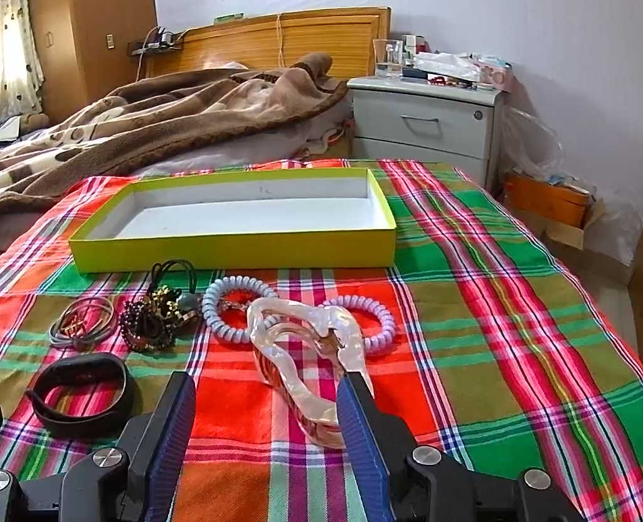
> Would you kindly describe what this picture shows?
The picture shows a bedroom with two gripper fingers in front of a cloth-covered surface that holds an open tray-like box, hair accessories and a dark band, with a bed and a nightstand behind.
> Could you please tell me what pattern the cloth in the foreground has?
The cloth has a multicoloured plaid pattern.
> At what distance from the camera does the grey nightstand at x=425, y=122 appear in cm?
approximately 94.1 centimeters
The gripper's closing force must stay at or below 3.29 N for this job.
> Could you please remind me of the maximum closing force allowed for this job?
The maximum closing force allowed is 3.29 N.
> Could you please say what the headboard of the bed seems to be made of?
The headboard seems to be made of wood.
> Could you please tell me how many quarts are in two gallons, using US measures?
There are eight US quarts in two US gallons.
